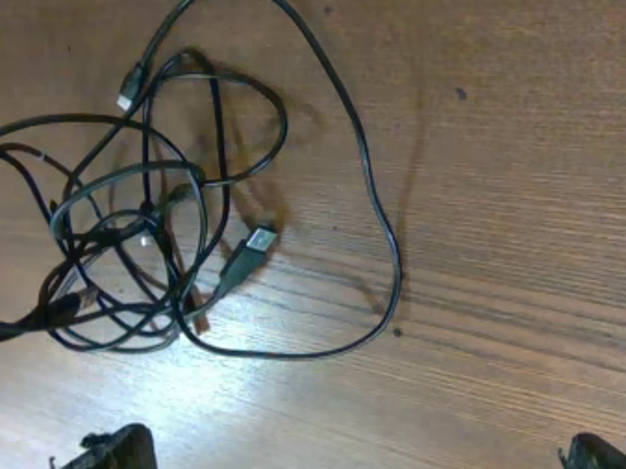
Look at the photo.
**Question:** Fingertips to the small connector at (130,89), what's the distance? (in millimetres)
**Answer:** 299mm

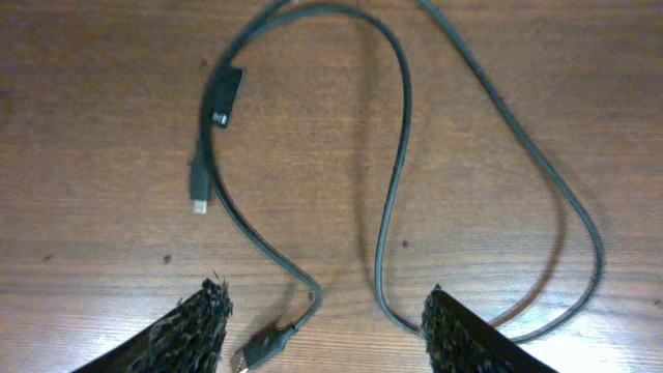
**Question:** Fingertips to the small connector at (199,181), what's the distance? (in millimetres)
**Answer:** 129mm

